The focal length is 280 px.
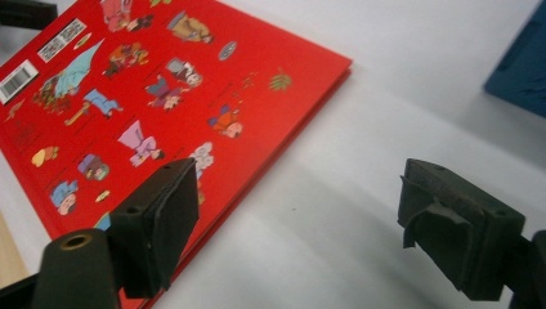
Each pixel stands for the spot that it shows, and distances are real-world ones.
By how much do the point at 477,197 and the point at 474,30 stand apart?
0.409 ft

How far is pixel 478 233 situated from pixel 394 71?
0.353ft

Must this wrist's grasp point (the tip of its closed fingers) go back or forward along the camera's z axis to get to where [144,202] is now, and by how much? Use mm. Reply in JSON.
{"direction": "back", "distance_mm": 44}

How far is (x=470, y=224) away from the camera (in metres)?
0.065

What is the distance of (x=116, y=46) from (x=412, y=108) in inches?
8.00

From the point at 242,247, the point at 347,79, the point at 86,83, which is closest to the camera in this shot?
the point at 242,247

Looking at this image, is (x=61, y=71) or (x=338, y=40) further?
(x=61, y=71)

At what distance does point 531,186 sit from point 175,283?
0.160 m

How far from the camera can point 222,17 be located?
18.9 cm

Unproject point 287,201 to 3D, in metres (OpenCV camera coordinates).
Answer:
(0.008, 0.022, 0.135)

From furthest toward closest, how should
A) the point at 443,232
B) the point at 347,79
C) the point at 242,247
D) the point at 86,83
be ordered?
1. the point at 86,83
2. the point at 347,79
3. the point at 242,247
4. the point at 443,232

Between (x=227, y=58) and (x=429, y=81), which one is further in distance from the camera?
(x=227, y=58)

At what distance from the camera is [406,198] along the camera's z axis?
0.090 metres

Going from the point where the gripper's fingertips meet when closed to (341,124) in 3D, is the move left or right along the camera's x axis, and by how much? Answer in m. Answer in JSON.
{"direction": "right", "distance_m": 0.027}

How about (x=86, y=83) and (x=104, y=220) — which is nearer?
(x=104, y=220)

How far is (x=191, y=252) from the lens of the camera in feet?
0.446

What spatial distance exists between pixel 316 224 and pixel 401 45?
10.9 cm

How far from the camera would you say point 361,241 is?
120mm

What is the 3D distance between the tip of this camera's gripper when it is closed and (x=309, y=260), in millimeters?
40

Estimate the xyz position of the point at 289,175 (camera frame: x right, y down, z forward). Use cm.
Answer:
(0.9, 1.0, 14.0)

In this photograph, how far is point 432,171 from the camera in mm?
81

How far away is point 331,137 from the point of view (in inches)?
5.62

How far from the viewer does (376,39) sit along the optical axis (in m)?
0.160

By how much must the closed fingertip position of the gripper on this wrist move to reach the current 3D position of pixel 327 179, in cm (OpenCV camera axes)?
(1.8, 0.3, 2.2)

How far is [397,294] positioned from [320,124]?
8.4cm

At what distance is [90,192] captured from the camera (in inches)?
6.22

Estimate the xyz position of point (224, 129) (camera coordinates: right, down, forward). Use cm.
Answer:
(-2.6, -1.4, 15.3)
